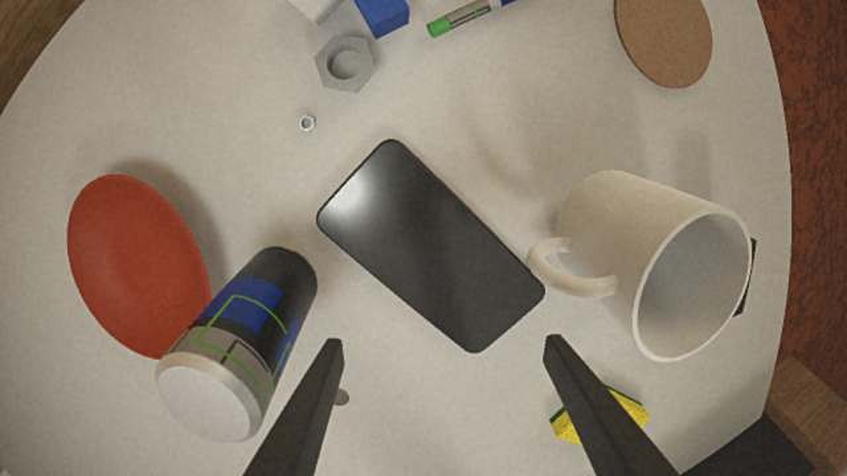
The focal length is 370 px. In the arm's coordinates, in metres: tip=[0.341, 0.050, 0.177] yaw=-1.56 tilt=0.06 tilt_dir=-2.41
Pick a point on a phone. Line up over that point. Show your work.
Phone: at (429, 247)
Spot straight below the gripper: (429, 257)
Gap right in the image ≈ 0.000 m
Gap up in the image ≈ 0.007 m
Image right, in the arm's axes = (cos(yaw), sin(yaw)) = (cos(-1.56), sin(-1.56)) = (0.011, -1.000)
Image up, in the arm's axes = (-sin(yaw), cos(yaw)) = (1.000, 0.011)
Move = gap right · image right + gap up · image up = 0.000 · (0.011, -1.000) + 0.007 · (1.000, 0.011) = (0.007, 0.000) m
Target = tip + move = (0.341, 0.050) + (0.007, 0.000) = (0.348, 0.050) m
Distance to move = √(0.007² + 0.000²) = 0.007 m
Already lined up (within 0.02 m)? 0.007 < 0.02, so yes
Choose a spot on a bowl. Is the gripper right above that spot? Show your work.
Bowl: at (135, 263)
Spot straight below the gripper: (429, 257)
Gap right in the image ≈ -0.238 m
Gap up in the image ≈ -0.005 m
Image right, in the arm's axes = (cos(yaw), sin(yaw)) = (cos(-1.56), sin(-1.56)) = (0.011, -1.000)
Image up, in the arm's axes = (-sin(yaw), cos(yaw)) = (1.000, 0.011)
Move = gap right · image right + gap up · image up = -0.238 · (0.011, -1.000) + (-0.005) · (1.000, 0.011) = (-0.008, 0.238) m
Target = tip + move = (0.341, 0.050) + (-0.008, 0.238) = (0.333, 0.288) m
Distance to move = √((-0.008)² + 0.238²) = 0.238 m
Lined up (within 0.02 m)? 0.238 ≥ 0.02, so no
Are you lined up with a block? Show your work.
Block: at (384, 15)
Spot straight below the gripper: (429, 257)
Gap right in the image ≈ -0.025 m
Gap up in the image ≈ 0.147 m
Image right, in the arm's axes = (cos(yaw), sin(yaw)) = (cos(-1.56), sin(-1.56)) = (0.011, -1.000)
Image up, in the arm's axes = (-sin(yaw), cos(yaw)) = (1.000, 0.011)
Move = gap right · image right + gap up · image up = -0.025 · (0.011, -1.000) + 0.147 · (1.000, 0.011) = (0.147, 0.027) m
Target = tip + move = (0.341, 0.050) + (0.147, 0.027) = (0.488, 0.077) m
Distance to move = √(0.147² + 0.027²) = 0.149 m
Lined up (within 0.02 m)? 0.149 ≥ 0.02, so no
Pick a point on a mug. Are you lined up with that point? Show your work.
Mug: at (625, 249)
Spot straight below the gripper: (429, 257)
Gap right in the image ≈ 0.093 m
Gap up in the image ≈ 0.032 m
Image right, in the arm's axes = (cos(yaw), sin(yaw)) = (cos(-1.56), sin(-1.56)) = (0.011, -1.000)
Image up, in the arm's axes = (-sin(yaw), cos(yaw)) = (1.000, 0.011)
Move = gap right · image right + gap up · image up = 0.093 · (0.011, -1.000) + 0.032 · (1.000, 0.011) = (0.033, -0.093) m
Target = tip + move = (0.341, 0.050) + (0.033, -0.093) = (0.374, -0.043) m
Distance to move = √(0.033² + (-0.093)²) = 0.099 m
Lined up (within 0.02 m)? 0.099 ≥ 0.02, so no
